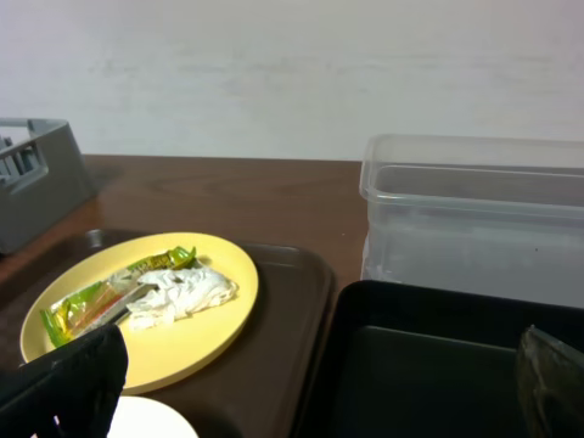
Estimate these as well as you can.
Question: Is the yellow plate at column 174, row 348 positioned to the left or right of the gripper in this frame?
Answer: Left.

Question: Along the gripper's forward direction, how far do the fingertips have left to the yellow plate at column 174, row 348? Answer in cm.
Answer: 15.9cm.

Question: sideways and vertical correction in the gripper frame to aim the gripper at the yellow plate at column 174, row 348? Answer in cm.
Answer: Left by 10.8cm / down by 14.5cm.

